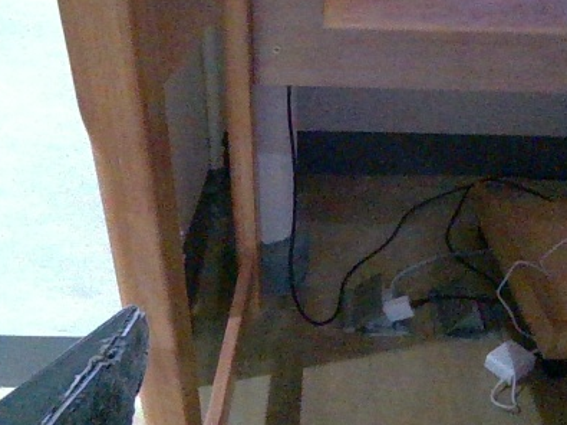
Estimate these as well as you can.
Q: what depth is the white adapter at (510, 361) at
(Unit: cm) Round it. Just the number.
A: 97
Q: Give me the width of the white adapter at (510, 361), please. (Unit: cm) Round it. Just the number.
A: 6
